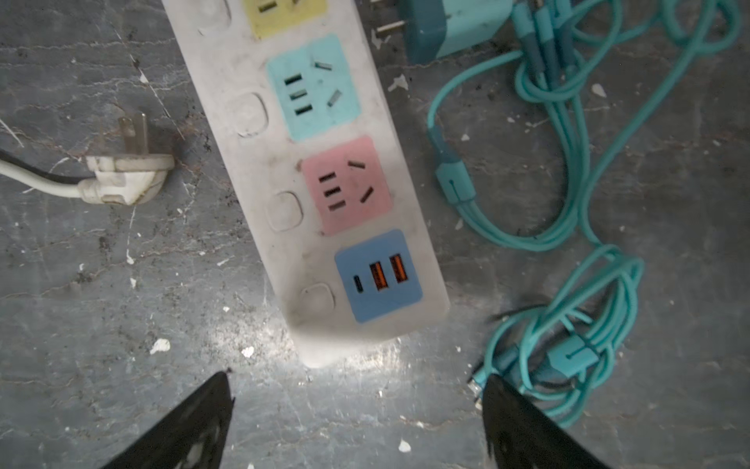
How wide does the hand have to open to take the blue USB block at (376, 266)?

around 3.4 cm

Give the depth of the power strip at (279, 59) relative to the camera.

around 11.5 cm

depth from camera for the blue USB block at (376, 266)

around 12.4 cm

